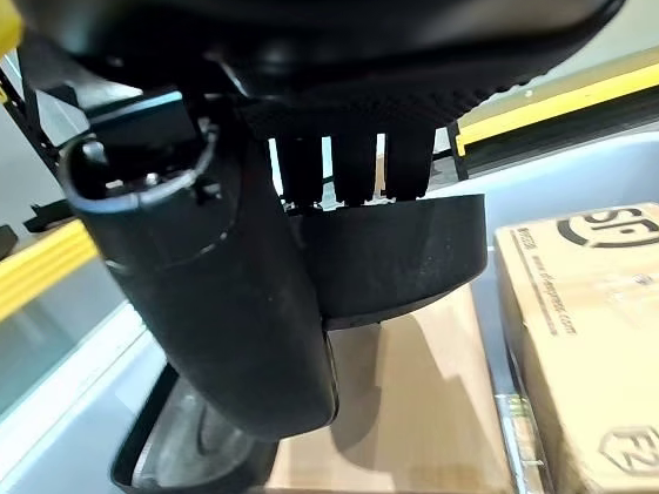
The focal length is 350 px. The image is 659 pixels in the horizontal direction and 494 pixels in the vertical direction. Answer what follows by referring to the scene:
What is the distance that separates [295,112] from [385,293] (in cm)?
4.8

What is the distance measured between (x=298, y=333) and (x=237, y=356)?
0.044 ft

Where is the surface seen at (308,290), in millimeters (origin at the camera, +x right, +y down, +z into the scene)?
(-5, 9, 77)

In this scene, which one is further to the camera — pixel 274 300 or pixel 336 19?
pixel 274 300

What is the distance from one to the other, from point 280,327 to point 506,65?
0.059m

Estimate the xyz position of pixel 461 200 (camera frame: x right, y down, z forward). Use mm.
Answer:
(35, -13, 97)

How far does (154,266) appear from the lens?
5.9 centimetres

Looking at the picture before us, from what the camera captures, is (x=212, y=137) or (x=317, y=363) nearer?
(x=212, y=137)

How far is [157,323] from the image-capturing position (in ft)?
0.220

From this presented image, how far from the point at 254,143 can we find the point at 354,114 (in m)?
0.019

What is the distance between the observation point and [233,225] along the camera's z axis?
0.060 meters

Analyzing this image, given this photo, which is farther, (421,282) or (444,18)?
(421,282)

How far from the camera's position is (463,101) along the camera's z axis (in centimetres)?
6.5

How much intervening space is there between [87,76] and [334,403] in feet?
0.281

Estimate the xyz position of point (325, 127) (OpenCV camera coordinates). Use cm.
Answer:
(-0.1, -2.4, 7.1)

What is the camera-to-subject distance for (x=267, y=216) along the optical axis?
66 mm

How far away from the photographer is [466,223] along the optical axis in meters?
0.098

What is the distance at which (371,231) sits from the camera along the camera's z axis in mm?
86

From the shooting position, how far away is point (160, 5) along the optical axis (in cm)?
4.3

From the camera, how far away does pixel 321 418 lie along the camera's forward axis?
9.1cm

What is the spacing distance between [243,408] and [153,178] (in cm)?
5.5
